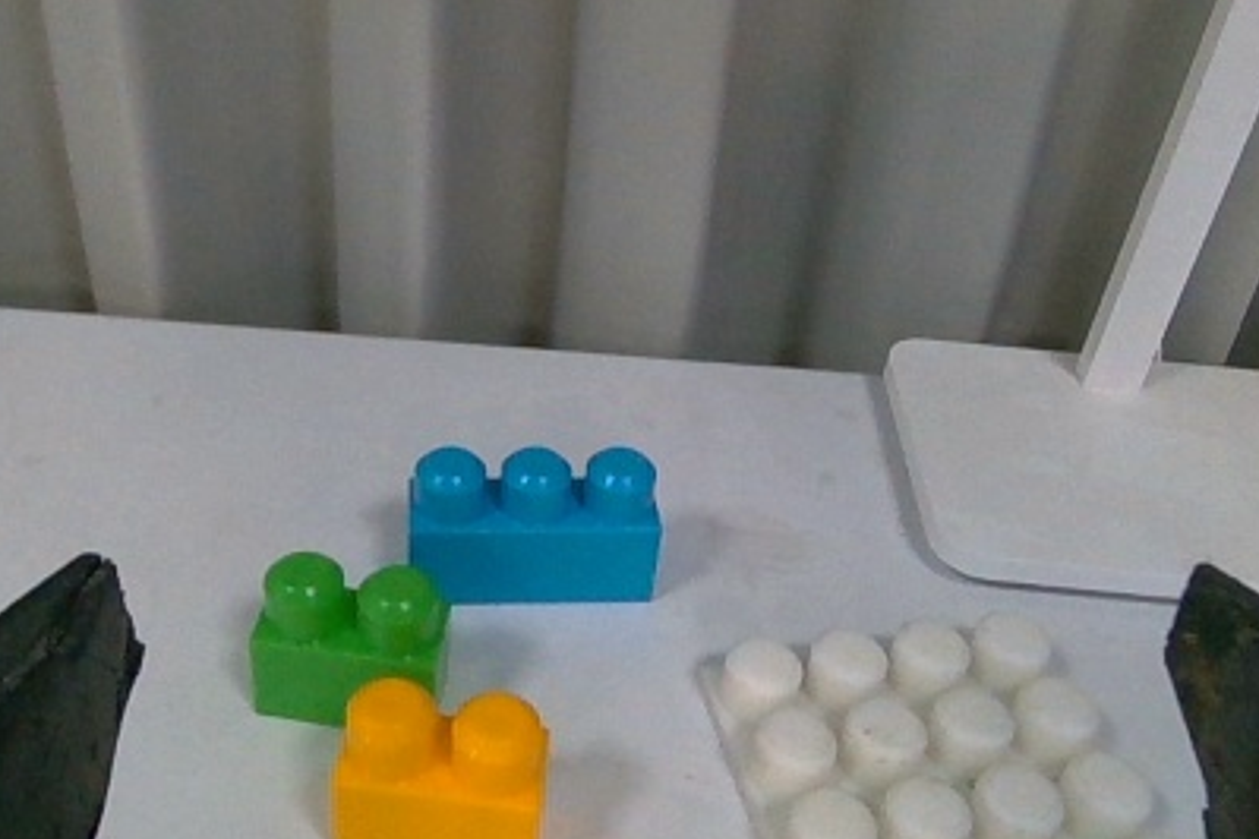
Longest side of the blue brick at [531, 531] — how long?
About 9.5 cm
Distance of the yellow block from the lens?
About 37.5 cm
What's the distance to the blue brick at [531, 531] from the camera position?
About 47.5 cm
